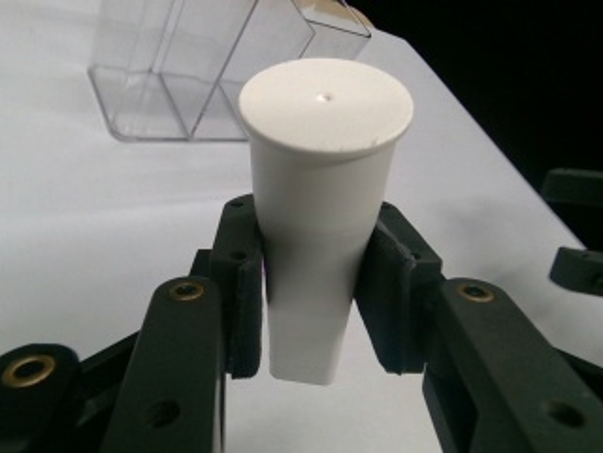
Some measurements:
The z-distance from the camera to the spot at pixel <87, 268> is 6.3 inches.
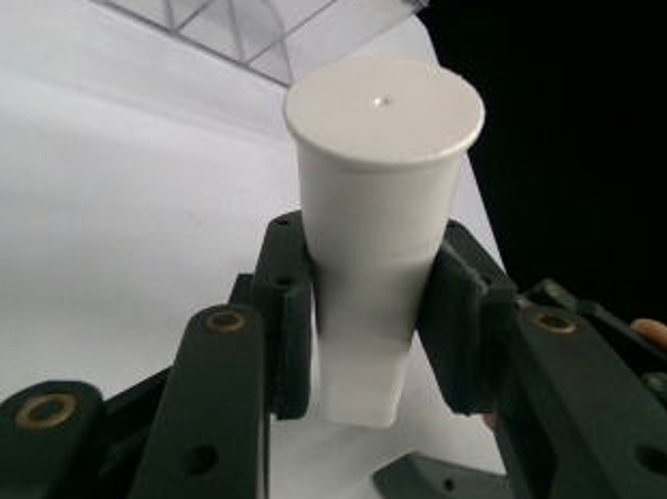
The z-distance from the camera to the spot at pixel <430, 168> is 2.7 inches.
